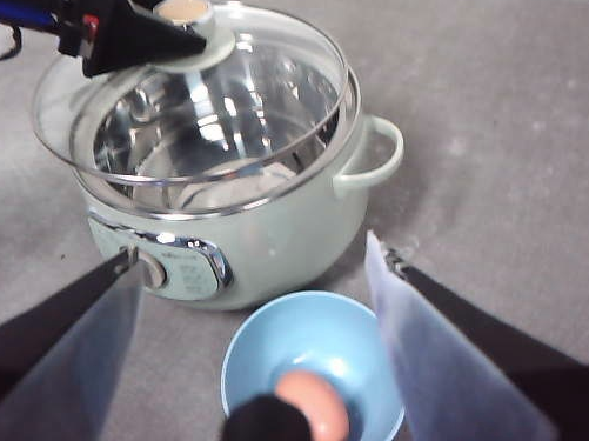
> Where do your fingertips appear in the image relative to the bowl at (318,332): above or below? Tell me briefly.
In the image, the fingertips are above the bowl at (318,332).
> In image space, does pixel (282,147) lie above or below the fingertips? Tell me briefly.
In the picture, pixel (282,147) is above the fingertips.
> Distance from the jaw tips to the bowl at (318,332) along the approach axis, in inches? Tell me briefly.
It's 8.1 inches.
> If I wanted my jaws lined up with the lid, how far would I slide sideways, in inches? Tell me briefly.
Approximately 1.5 inches left.
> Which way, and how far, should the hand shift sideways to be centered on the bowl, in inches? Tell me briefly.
Looks like 1.8 inches right.
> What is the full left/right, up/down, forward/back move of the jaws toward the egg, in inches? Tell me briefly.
Should be 1.1 inches right, 7.9 inches down and 6.3 inches forward.
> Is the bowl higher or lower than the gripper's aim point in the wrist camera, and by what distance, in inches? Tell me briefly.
Just 7.6 inches down.
